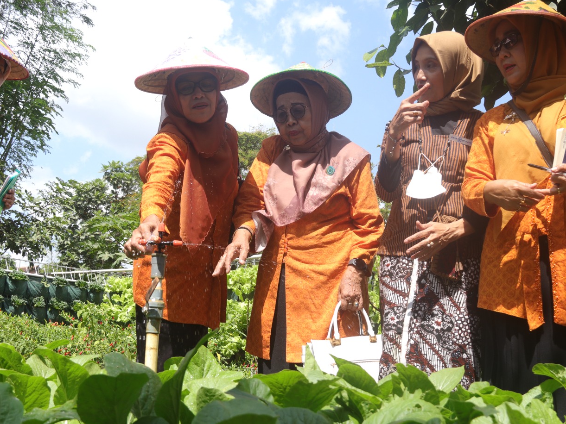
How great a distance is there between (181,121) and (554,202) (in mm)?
1723

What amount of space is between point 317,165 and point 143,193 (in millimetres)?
821

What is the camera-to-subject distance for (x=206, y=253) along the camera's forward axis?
2.98m

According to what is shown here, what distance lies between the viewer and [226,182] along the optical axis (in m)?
3.09

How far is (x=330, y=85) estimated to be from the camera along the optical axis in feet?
10.3

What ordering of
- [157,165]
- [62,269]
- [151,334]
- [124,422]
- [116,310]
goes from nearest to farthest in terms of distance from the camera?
[124,422] < [151,334] < [157,165] < [116,310] < [62,269]

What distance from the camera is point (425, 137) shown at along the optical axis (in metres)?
2.75

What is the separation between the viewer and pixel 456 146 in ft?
8.77

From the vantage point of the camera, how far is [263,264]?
9.86ft

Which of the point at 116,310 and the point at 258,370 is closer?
the point at 258,370

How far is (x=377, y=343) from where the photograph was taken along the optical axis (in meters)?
2.57

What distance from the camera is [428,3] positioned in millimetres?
3457

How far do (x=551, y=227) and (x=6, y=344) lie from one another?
177cm

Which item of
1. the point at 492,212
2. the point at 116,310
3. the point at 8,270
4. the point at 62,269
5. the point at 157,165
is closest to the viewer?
the point at 492,212

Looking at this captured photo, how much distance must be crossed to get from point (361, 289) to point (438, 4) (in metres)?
1.65

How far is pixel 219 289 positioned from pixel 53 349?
1.64 metres

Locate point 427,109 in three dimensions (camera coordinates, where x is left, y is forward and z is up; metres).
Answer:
(-0.63, 2.70, 0.45)

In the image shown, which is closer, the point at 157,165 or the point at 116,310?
the point at 157,165

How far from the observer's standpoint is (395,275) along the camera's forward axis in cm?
268

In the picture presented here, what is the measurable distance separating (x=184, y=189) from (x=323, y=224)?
67cm

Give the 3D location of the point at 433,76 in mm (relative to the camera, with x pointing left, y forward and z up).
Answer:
(-662, 2734, 597)

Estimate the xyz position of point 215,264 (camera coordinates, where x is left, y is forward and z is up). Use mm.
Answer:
(330, 3025, -257)

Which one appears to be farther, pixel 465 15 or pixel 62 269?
pixel 62 269
